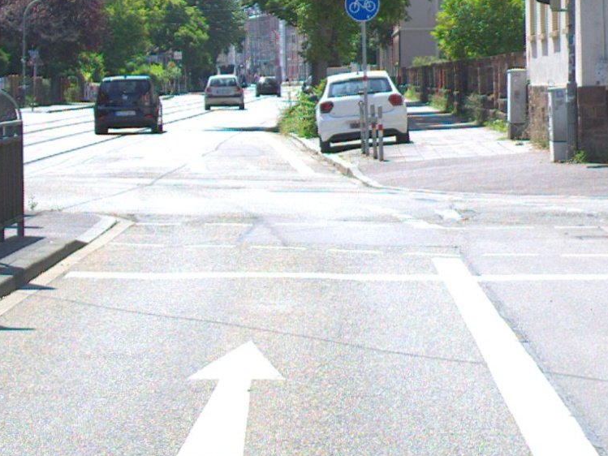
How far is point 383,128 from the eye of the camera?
49335mm

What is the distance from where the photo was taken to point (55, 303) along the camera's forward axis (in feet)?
61.4

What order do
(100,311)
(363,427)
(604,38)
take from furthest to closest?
(604,38) → (100,311) → (363,427)

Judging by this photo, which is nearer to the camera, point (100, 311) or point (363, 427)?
point (363, 427)

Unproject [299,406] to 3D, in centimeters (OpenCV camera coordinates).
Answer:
(-2, 82, 1293)

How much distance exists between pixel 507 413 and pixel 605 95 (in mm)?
27521

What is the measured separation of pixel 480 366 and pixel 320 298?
427 centimetres

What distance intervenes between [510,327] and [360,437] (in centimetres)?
526

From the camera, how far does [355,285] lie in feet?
66.1

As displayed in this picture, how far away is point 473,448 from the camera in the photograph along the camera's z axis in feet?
37.5

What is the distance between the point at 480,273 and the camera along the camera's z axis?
72.0 feet

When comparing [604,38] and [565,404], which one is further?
[604,38]

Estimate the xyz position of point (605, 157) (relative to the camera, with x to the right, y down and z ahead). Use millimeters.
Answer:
(4316, -1003, 39658)

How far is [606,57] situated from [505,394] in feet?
87.8

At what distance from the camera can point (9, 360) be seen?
1501 centimetres

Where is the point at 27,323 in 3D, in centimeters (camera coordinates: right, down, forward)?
(-171, 58, 1724)

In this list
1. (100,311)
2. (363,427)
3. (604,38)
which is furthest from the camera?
(604,38)

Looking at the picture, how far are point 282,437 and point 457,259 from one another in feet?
39.4

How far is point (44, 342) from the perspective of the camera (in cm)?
1614

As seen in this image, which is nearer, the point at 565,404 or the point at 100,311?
the point at 565,404

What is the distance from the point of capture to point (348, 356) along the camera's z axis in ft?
49.9

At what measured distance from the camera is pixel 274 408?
1276cm

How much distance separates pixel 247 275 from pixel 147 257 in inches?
88.8
